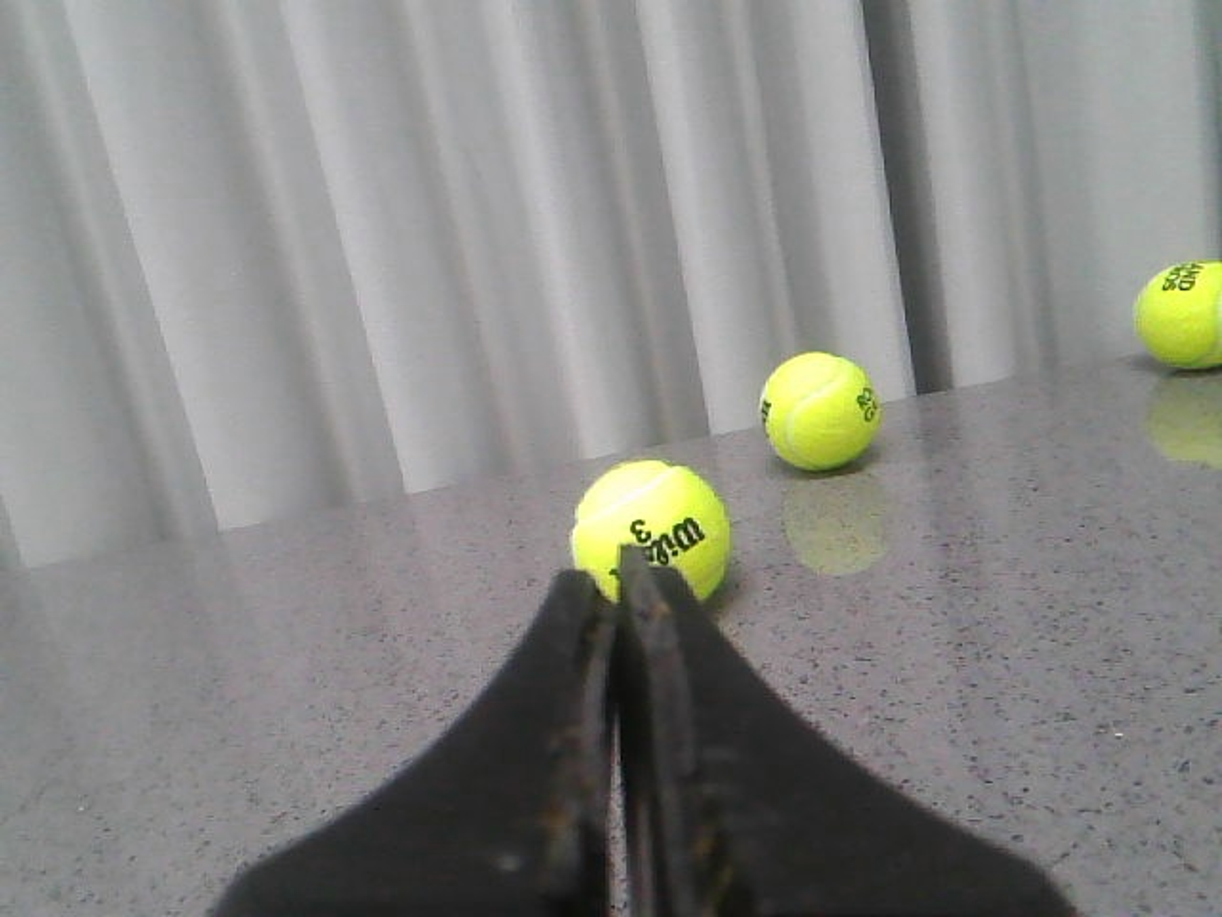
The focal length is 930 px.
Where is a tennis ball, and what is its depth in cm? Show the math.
Location: (652, 505)
Opposite edges: (571, 531), (730, 531)
Size in pixels = 730 − 571 = 159 px
Actual size ≈ 6.6 cm
Distance = focal length × actual size ÷ size in pixels = 930 × 6.6 ÷ 159 = 38.6 cm
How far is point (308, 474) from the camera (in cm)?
70.9
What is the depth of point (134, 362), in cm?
69.2
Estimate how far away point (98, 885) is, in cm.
30.5
